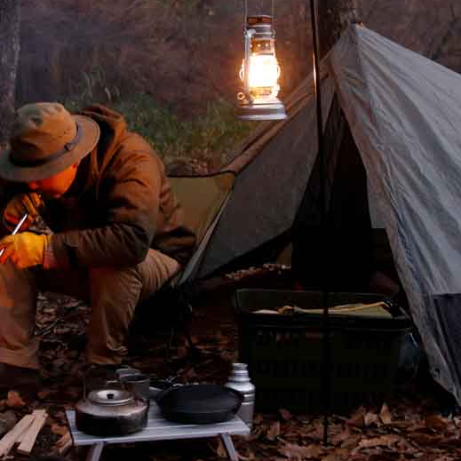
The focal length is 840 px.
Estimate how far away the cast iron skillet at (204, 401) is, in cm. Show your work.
Endpoints: (157, 403), (241, 403)
Real size ≈ 31.0 cm
Apparent size = 241 - 157 = 84 px
Distance from the camera = focal length * real size / apparent size = 840 * 31.0 / 84 = 310.0 cm
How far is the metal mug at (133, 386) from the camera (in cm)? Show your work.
Endpoints: (119, 379), (150, 379)
Real size ≈ 12.1 cm
Apparent size = 150 - 119 = 31 px
Distance from the camera = focal length * real size / apparent size = 840 * 12.1 / 31 = 327.9 cm
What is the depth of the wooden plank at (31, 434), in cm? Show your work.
Endpoints: (43, 409), (21, 453)
Real size ≈ 19.3 cm
Apparent size = sqrt((43 - 21)^2 + (453 - 409)^2) = 49 px
Distance from the camera = focal length * real size / apparent size = 840 * 19.3 / 49 = 330.9 cm
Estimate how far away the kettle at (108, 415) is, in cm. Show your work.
Endpoints: (75, 411), (149, 411)
Real size ≈ 25.9 cm
Apparent size = 149 - 75 = 74 px
Distance from the camera = focal length * real size / apparent size = 840 * 25.9 / 74 = 294.0 cm
